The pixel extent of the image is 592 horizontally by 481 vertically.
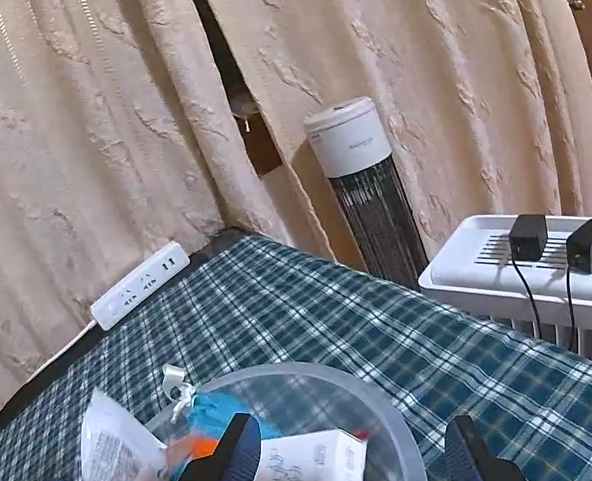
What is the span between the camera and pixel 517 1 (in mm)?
785

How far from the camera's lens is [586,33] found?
1207 mm

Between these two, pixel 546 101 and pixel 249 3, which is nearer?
pixel 249 3

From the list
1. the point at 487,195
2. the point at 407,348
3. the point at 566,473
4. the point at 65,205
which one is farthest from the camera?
the point at 487,195

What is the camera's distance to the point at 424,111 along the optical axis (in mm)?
772

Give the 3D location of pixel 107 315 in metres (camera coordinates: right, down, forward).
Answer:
(-0.309, 0.107, 0.591)

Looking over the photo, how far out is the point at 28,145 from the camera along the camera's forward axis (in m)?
0.519

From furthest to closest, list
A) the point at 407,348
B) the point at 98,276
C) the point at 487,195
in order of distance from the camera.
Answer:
the point at 487,195 > the point at 98,276 > the point at 407,348

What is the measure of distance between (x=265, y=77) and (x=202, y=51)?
5.05 inches

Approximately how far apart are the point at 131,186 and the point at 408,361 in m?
0.513

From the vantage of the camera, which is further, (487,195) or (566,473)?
(487,195)

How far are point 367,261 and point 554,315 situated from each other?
0.374 m

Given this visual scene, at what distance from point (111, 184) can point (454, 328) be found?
548mm

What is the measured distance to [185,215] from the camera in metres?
0.664

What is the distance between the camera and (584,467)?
0.119m

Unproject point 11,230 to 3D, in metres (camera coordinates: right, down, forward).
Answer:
(-0.460, -0.042, 0.528)

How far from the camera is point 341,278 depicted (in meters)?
0.374

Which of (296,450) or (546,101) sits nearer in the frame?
(296,450)

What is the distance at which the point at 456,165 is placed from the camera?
2.702 feet

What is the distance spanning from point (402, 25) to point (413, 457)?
0.793 m

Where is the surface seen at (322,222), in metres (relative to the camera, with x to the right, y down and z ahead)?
(0.046, -0.032, 0.696)

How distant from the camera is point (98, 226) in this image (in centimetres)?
60.0

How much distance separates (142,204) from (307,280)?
350mm
